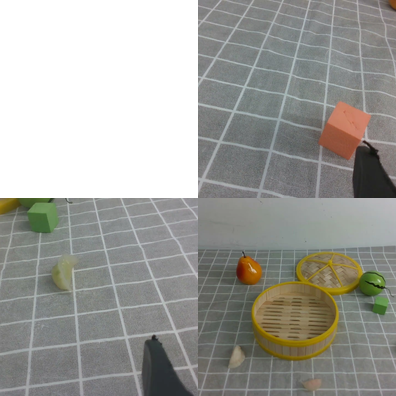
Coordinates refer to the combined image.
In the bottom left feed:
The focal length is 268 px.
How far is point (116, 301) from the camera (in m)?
0.31
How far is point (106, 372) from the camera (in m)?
0.24
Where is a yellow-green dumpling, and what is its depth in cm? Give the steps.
Pixel: (63, 271)
Opposite edges: (51, 269), (72, 273)
Span in pixels = sqrt((72 - 51)**2 + (273 - 269)**2) = 21 px
Physical span ~ 2.7 cm
Depth = focal length * physical span / span in pixels = 268 * 2.7 / 21 = 34.5 cm
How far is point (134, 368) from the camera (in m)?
0.24
